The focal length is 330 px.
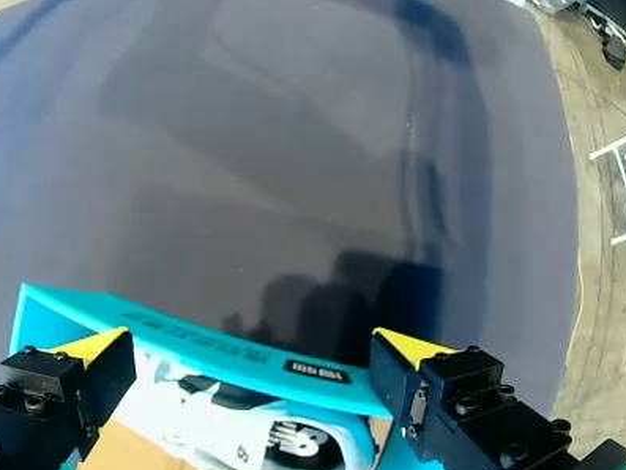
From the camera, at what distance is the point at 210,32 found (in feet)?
1.397

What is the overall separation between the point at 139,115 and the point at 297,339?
0.359 metres

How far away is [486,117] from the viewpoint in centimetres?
39.3

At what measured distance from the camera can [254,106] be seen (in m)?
0.395

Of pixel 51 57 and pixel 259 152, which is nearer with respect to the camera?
pixel 259 152

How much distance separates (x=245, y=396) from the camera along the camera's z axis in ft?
0.824

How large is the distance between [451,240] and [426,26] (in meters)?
0.333

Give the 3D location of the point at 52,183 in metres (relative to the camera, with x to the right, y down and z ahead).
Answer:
(-0.378, -0.070, 0.376)

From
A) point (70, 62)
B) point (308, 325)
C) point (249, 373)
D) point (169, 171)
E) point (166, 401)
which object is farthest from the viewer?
point (70, 62)

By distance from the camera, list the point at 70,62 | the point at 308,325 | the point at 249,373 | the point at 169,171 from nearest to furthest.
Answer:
the point at 249,373, the point at 308,325, the point at 169,171, the point at 70,62

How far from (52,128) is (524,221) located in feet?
2.312

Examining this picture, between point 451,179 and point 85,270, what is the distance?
18.42 inches

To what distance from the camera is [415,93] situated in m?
0.399

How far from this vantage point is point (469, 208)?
1.204 ft

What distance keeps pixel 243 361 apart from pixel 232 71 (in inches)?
14.48

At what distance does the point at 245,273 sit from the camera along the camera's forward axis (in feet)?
1.155

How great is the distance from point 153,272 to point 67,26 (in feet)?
1.932

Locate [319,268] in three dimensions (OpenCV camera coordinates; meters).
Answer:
(0.007, 0.036, 0.353)

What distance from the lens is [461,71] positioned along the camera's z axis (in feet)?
1.340

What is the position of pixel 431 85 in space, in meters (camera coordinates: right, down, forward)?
(0.168, -0.195, 0.402)

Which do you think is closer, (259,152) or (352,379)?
(352,379)

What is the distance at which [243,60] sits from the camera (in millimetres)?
412

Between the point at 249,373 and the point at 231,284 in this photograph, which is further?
the point at 231,284
